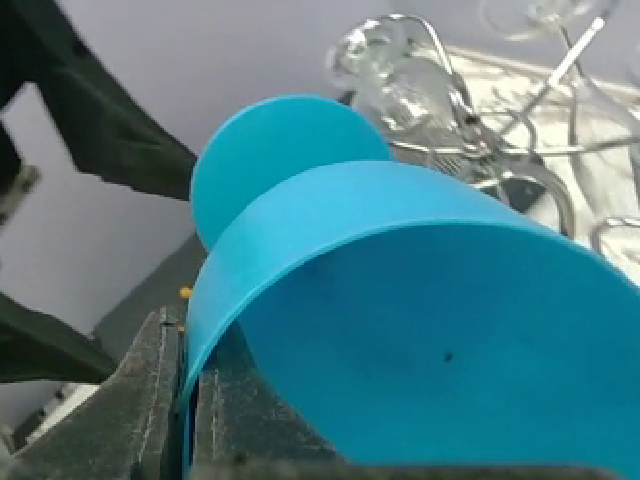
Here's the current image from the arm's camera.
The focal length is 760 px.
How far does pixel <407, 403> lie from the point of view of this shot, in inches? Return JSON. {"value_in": 6.9}
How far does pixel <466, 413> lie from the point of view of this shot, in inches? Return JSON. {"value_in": 6.6}
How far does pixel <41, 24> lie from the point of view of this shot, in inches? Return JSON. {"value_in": 10.9}
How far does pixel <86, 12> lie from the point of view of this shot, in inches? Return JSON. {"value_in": 30.6}
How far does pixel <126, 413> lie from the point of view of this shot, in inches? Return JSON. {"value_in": 3.6}
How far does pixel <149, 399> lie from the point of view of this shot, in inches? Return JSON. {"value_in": 3.8}
